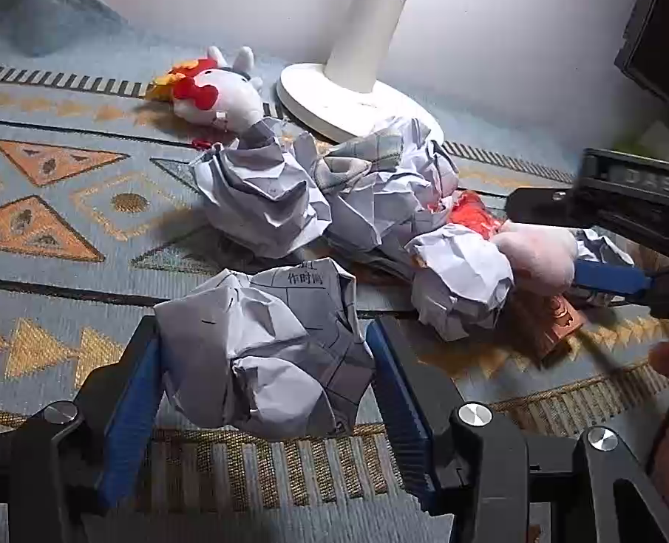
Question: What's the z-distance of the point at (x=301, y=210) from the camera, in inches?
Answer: 8 inches

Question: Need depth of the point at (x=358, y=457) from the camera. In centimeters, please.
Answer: 17 centimeters

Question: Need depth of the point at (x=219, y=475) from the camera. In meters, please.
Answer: 0.14 meters

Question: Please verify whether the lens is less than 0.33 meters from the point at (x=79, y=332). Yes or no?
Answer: yes

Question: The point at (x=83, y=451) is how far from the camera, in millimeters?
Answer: 67 millimeters

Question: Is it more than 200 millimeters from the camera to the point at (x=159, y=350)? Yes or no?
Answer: no

